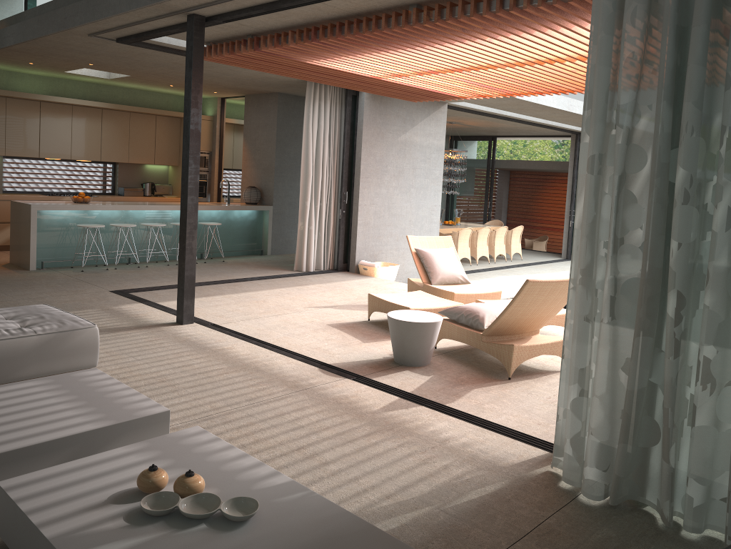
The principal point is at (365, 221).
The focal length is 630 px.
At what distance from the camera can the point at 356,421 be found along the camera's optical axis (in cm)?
394

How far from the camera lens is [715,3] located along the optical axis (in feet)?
9.06

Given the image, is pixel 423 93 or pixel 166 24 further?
pixel 423 93

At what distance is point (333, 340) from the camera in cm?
591

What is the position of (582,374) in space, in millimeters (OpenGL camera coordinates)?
(1097, -770, -3183)

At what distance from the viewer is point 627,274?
3118 mm

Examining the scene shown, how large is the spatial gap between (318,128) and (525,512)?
7566 mm

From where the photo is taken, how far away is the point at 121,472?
261 cm

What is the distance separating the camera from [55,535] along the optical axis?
7.04 ft

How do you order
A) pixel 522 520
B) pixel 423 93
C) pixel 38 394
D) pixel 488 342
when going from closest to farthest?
pixel 522 520 → pixel 38 394 → pixel 488 342 → pixel 423 93

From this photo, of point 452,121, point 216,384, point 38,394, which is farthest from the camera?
point 452,121

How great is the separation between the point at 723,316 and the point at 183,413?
9.95 ft

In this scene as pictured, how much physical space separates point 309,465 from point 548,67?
15.9ft

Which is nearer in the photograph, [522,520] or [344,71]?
[522,520]

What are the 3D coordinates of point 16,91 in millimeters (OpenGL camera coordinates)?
(-5905, 2199, -10660)

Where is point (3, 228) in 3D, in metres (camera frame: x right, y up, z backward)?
(-5.82, -0.11, -10.14)

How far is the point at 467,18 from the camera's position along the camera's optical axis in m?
4.87

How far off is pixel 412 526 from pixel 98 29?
6.16 metres

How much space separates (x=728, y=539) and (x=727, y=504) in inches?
5.7

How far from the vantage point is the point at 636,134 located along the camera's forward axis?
10.2 feet

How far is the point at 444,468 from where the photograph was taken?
11.0 feet

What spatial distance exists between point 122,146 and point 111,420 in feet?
31.0

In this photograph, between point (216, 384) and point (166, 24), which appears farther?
point (166, 24)
